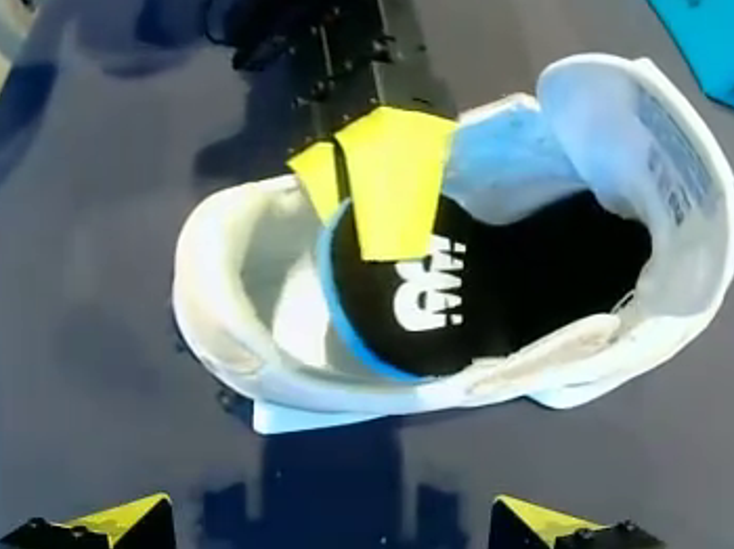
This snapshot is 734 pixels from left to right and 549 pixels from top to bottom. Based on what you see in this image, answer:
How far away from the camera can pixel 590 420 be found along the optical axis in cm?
21.1

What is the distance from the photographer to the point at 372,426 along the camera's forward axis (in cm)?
20.5

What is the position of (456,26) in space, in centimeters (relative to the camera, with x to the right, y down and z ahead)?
(7.0, -19.2, 29.5)

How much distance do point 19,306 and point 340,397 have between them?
22.5cm

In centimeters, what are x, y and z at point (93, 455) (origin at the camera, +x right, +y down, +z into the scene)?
(-14.8, 9.3, 18.9)

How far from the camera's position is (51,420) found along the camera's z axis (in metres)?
0.193

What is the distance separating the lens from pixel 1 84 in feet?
0.892

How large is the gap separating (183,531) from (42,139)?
28.6 centimetres

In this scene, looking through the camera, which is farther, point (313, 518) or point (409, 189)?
point (313, 518)

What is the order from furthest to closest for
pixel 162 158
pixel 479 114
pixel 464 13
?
1. pixel 464 13
2. pixel 162 158
3. pixel 479 114

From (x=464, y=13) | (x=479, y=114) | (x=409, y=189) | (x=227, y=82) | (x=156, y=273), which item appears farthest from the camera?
(x=464, y=13)

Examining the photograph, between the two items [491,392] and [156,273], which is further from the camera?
[156,273]

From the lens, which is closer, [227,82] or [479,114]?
[479,114]

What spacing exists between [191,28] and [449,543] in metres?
0.384

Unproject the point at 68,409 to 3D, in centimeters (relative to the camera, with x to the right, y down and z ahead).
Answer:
(-16.6, 7.0, 19.6)

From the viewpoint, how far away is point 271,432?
19.7cm

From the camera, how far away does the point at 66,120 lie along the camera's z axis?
0.256 m

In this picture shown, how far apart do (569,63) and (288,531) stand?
8.66 inches

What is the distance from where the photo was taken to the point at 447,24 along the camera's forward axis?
0.969 ft

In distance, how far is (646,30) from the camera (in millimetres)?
329

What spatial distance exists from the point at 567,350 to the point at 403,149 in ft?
0.230

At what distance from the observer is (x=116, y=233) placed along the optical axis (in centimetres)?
22.9

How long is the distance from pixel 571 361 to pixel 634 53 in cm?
35.5
